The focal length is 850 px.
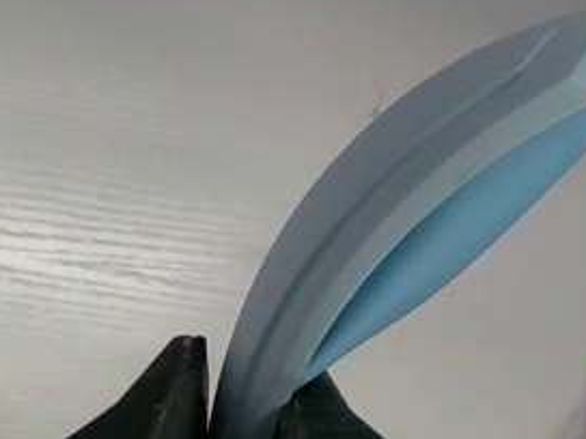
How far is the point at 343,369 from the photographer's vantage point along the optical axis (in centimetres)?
47.0

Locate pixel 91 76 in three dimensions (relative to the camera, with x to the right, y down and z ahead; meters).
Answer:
(-0.099, -0.070, 0.413)

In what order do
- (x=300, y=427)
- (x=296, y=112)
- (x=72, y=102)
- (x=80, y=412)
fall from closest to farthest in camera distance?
(x=300, y=427)
(x=80, y=412)
(x=72, y=102)
(x=296, y=112)

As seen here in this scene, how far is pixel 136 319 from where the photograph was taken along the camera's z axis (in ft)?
1.319

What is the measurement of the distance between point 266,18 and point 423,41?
0.410ft

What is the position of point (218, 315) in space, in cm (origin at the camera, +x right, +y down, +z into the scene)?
(-3.8, 4.9, 42.9)

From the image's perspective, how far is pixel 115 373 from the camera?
0.391 m

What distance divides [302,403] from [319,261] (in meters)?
0.019

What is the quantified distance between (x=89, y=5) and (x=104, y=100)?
0.159 ft

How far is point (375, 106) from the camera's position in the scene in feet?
1.717

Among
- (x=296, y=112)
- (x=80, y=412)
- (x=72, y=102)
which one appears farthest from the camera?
(x=296, y=112)

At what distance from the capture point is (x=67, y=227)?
391mm

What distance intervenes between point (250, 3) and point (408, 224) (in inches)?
15.41

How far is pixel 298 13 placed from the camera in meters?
0.501

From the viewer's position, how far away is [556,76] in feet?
0.365

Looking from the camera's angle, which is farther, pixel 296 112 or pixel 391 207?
pixel 296 112

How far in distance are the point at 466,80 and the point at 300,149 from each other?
1.200 feet

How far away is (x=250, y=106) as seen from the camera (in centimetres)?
46.7

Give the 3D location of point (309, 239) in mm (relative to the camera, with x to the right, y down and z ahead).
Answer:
(2, 3, 113)

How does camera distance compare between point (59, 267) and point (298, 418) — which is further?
point (59, 267)

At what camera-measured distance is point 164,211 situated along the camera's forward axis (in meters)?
0.422

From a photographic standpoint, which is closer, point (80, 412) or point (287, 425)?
point (287, 425)

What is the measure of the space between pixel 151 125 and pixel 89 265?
81mm
